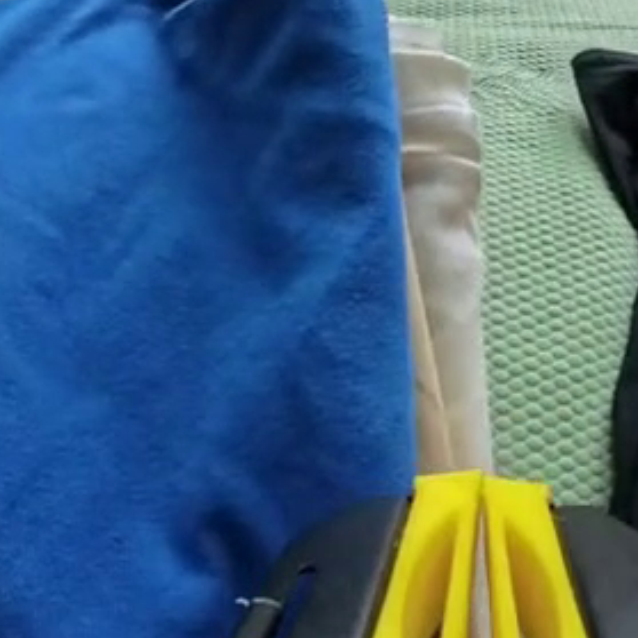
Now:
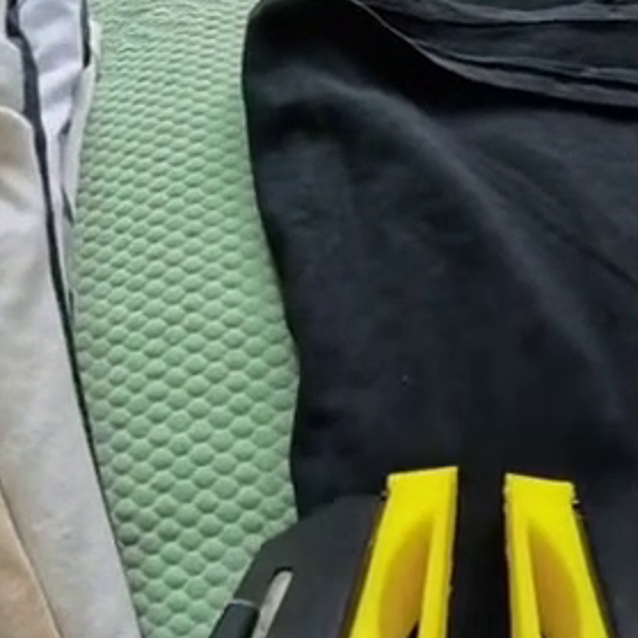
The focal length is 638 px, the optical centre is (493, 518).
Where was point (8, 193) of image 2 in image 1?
[471, 229]
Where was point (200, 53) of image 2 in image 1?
[481, 153]
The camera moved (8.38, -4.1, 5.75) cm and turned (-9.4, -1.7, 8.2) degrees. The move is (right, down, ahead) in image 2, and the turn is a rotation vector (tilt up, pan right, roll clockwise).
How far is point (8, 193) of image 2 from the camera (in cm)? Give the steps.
In image 1: (471, 229)
Lens distortion: too large to triangulate
Estimated depth ~ 9.8 cm
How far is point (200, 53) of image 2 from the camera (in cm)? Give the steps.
In image 1: (481, 153)
Lens distortion: too large to triangulate
Estimated depth ~ 18.7 cm
